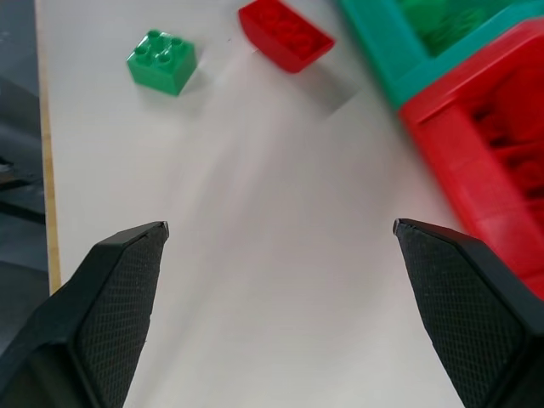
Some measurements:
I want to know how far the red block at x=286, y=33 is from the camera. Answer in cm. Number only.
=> 22.4
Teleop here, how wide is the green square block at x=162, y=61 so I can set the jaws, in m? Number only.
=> 0.040
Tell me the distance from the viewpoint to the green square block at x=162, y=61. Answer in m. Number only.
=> 0.213
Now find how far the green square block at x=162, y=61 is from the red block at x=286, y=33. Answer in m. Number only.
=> 0.084
